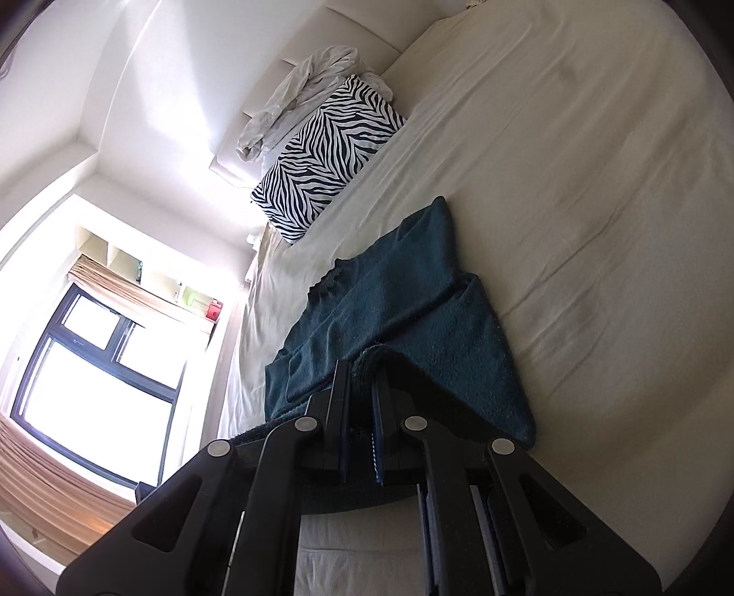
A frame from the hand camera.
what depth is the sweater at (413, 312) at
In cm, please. 32.9 cm
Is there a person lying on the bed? No, nobody is there
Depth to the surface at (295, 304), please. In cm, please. 71.0 cm
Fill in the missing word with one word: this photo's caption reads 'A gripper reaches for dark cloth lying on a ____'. Bed
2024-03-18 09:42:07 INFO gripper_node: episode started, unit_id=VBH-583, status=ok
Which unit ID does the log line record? VBH-583
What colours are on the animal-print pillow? Black and white
